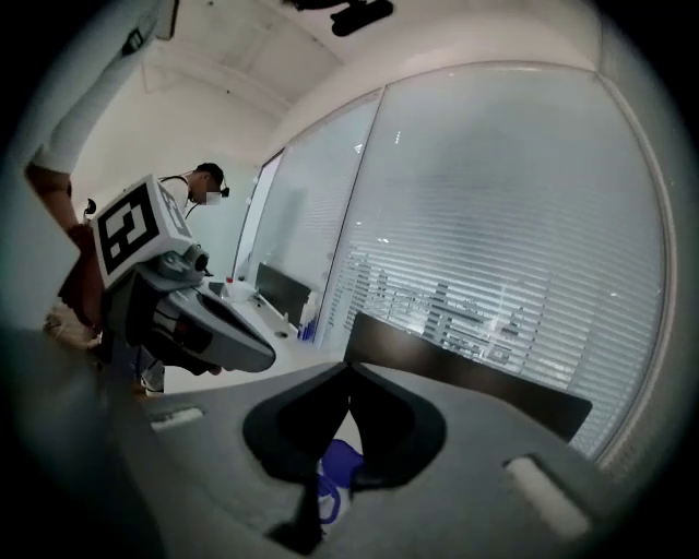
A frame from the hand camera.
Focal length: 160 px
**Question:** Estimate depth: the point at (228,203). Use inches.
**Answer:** The camera is 73.5 inches from the point at (228,203).

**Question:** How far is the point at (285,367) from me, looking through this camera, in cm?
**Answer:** Estimated at 52.3 centimeters.

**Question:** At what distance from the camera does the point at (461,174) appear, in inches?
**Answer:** It's about 17.4 inches away.

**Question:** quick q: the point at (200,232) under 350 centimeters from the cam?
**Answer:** Yes

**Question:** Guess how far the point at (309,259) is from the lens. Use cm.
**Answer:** Roughly 90.0 centimeters from the viewpoint.

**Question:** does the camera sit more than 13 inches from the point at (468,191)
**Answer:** Yes

